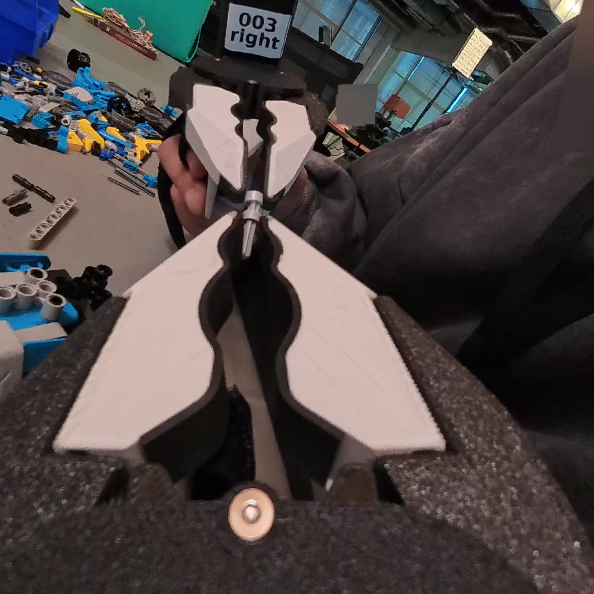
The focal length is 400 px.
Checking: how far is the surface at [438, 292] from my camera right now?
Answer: 29.9 centimetres
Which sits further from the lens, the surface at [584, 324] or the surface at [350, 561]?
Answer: The surface at [584, 324]
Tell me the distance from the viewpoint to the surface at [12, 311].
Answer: 14.5 centimetres
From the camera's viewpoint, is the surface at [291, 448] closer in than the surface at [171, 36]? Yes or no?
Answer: Yes
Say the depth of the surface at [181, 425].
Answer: 6.8 centimetres
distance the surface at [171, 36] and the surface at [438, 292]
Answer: 139.3 centimetres
